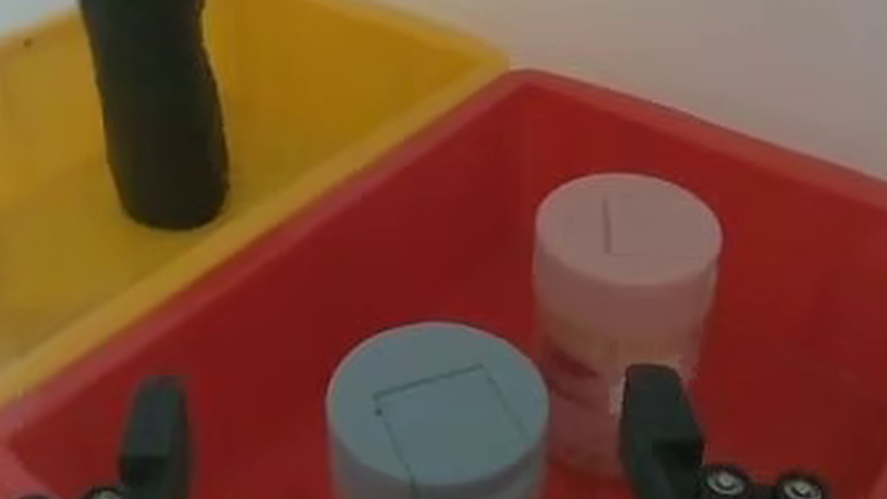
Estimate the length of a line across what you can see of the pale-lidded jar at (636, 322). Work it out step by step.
Real size ≈ 4.6 cm
Edges: (537, 322), (706, 322)
Apparent size = 706 - 537 = 169 px
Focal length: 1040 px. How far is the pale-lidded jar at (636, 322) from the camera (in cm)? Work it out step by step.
Depth = focal length * real size / apparent size = 1040 * 4.6 / 169 = 28.3 cm
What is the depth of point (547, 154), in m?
0.38
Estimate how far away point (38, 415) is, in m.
0.25
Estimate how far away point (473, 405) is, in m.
0.23
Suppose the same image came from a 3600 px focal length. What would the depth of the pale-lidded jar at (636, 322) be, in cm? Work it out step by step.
Depth = focal length * real size / apparent size = 3600 * 4.6 / 169 = 98.0 cm
